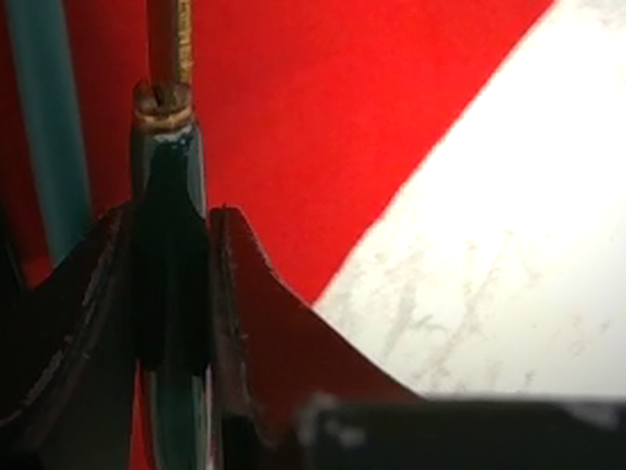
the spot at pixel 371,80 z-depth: 175 millimetres.
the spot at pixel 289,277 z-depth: 194 millimetres.
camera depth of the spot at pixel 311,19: 157 millimetres.
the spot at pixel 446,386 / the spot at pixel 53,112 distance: 174 millimetres.
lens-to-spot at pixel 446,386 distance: 273 millimetres.
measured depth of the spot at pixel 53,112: 128 millimetres.
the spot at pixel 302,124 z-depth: 170 millimetres.
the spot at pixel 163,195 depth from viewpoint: 121 millimetres.
